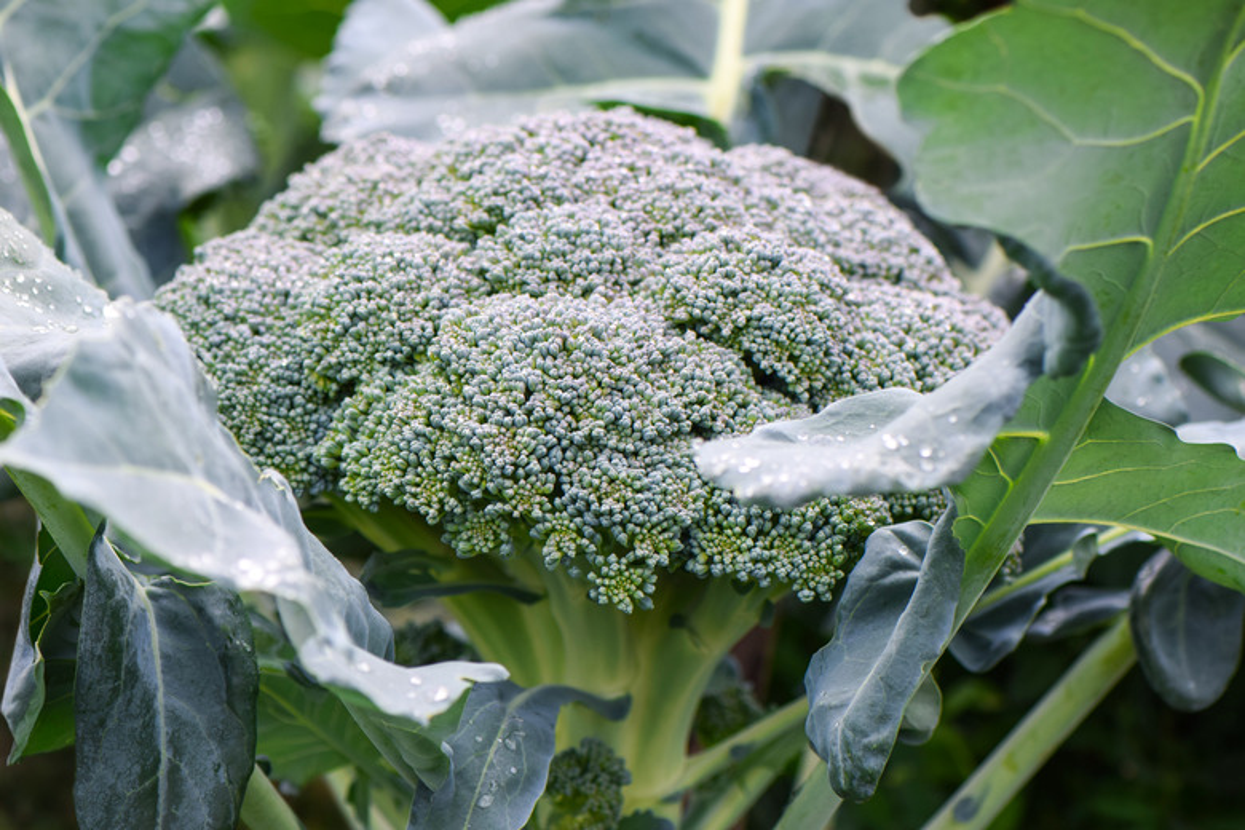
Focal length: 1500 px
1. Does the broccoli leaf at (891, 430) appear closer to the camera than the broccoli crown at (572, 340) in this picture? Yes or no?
Yes
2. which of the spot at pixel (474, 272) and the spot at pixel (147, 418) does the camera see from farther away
The spot at pixel (474, 272)
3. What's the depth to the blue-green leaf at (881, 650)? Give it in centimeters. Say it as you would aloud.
Twenty-seven centimetres
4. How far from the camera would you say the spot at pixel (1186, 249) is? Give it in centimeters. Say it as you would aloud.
Twenty-four centimetres
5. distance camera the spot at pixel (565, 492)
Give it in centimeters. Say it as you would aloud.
Twenty-eight centimetres
